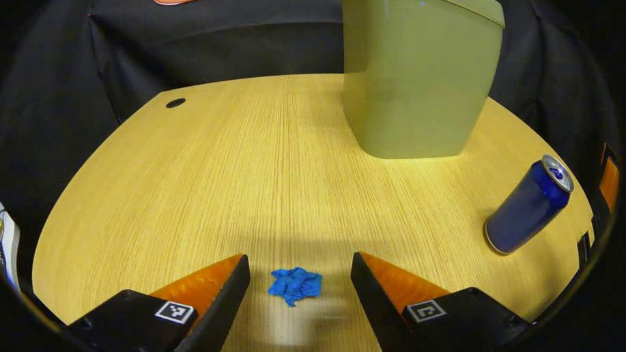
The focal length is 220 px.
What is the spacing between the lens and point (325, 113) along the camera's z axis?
34.4 centimetres

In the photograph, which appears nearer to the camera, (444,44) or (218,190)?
(444,44)

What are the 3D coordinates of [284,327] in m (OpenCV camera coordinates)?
(-0.020, 0.128, 0.125)

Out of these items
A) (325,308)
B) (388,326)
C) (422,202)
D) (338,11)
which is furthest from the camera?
(338,11)

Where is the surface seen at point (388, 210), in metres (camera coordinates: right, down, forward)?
(0.074, 0.039, 0.204)

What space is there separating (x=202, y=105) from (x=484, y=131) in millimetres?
577

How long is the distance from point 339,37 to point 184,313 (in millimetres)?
665

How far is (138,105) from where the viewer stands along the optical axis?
0.521 metres

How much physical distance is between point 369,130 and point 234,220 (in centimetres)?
18.1

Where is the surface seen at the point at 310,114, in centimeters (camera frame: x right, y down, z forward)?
(-0.3, -11.4, 34.2)

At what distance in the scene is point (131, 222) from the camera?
0.178 meters

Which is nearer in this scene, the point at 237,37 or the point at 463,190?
the point at 463,190

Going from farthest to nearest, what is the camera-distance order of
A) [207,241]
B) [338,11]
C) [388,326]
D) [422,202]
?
[338,11]
[422,202]
[207,241]
[388,326]

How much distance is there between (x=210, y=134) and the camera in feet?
0.983

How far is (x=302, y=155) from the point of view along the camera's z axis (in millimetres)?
264

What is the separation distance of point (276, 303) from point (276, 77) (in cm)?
53.2

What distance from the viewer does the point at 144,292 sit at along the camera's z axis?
4.91 inches

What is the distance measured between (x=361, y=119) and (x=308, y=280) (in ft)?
0.651

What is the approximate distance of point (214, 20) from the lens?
1.300 ft

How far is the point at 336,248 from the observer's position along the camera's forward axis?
17.6cm

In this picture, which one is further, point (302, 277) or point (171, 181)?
point (171, 181)

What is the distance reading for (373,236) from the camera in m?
0.184

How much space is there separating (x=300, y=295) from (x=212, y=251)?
8.8 cm
